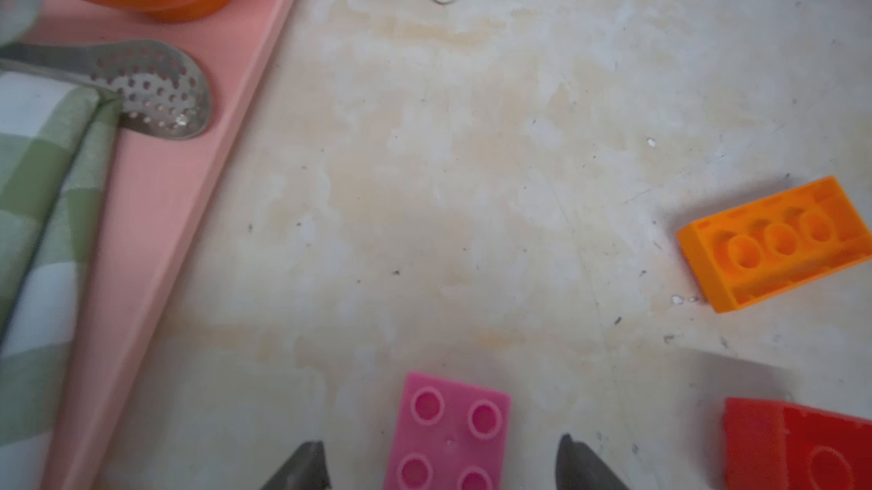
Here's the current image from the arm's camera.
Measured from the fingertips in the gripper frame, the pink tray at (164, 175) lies 10.0 cm to the left, 5.3 cm up and 6.7 cm forward.
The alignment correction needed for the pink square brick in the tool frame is 0.4 cm to the right and 0.4 cm down.
